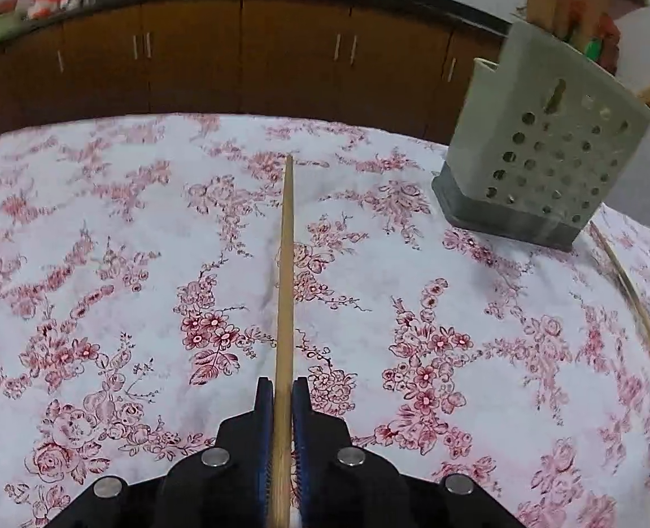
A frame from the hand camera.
Where along the depth axis is the pale green perforated utensil holder at (549, 160), counting from the camera? I need it in centimetres. Answer in a sentence.
Seen from the camera, the pale green perforated utensil holder at (549, 160) lies at a depth of 18.5 cm.
Say the depth of the long bamboo chopstick at (286, 286). I need it in centimetres. Answer in a sentence.
The image puts the long bamboo chopstick at (286, 286) at a depth of 15.3 cm.
Any idea how far the long bamboo chopstick at (286, 286) is from the pale green perforated utensil holder at (549, 160)? I need it in centimetres. Answer in a sentence.
distance from the long bamboo chopstick at (286, 286) to the pale green perforated utensil holder at (549, 160) is roughly 18.5 cm
Looking at this photo, what's the depth of the spot at (544, 97)? I need it in centimetres. Answer in a sentence.
From the look of it, the spot at (544, 97) is 15.3 cm from the camera.
depth of the spot at (343, 256)
I need it in centimetres. Answer in a sentence.
From the lens, the spot at (343, 256) is about 18.6 cm away.
